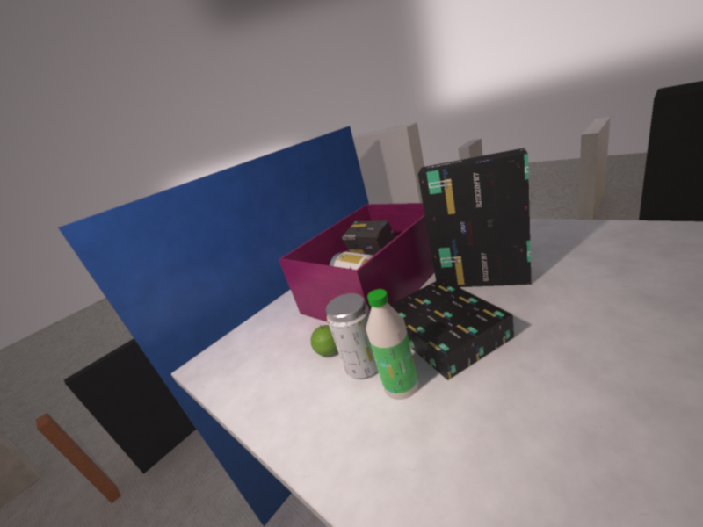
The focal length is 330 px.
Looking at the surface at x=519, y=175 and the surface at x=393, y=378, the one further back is the surface at x=519, y=175.
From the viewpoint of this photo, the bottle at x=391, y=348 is 0.514 metres away.
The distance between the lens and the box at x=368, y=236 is 0.862 metres.
